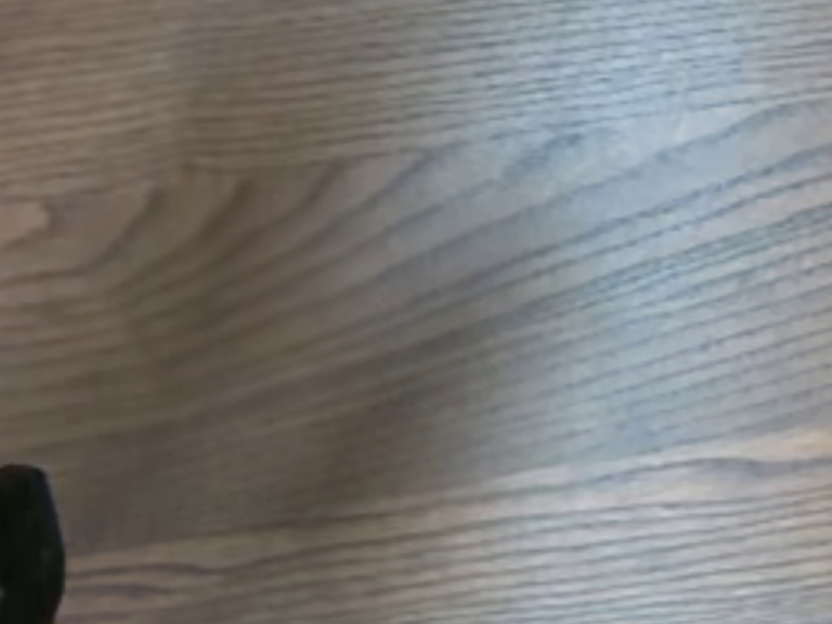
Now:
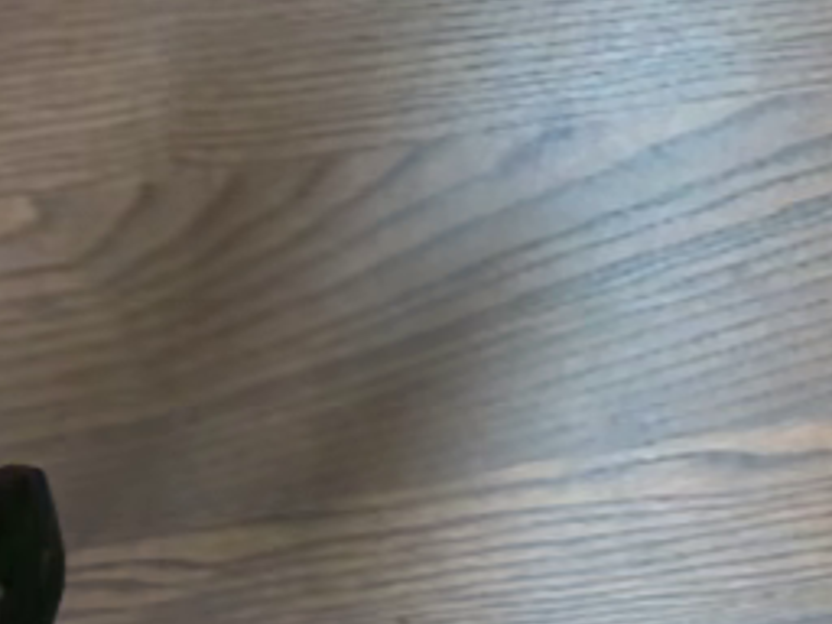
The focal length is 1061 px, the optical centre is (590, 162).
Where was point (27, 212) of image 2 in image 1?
[38, 218]
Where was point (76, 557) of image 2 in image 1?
[83, 561]
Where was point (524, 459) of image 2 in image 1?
[531, 466]
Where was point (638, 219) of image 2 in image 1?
[646, 226]
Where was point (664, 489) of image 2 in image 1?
[671, 495]
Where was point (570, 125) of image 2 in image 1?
[578, 132]
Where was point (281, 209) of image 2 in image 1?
[290, 215]
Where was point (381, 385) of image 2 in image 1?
[389, 390]
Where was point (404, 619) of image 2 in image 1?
out of view
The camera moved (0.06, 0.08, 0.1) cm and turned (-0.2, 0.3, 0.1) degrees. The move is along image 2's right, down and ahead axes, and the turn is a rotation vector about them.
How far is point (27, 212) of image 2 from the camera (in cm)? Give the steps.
Match in image 1: (38, 218)
Lens distortion: small
Without the rotation = (38, 218) rotated by (0.2, -0.3, -0.1) degrees = (31, 215)
Parallax in x = 31 - 27 = 4 px, too small to triangulate
Depth by eye: about 35.9 cm
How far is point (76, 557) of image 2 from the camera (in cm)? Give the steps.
Match in image 1: (83, 561)
Lens distortion: small
Without the rotation = (83, 561) rotated by (0.2, -0.3, -0.1) degrees = (78, 559)
Parallax in x = 78 - 76 = 2 px, too small to triangulate
Depth by eye: about 35.7 cm
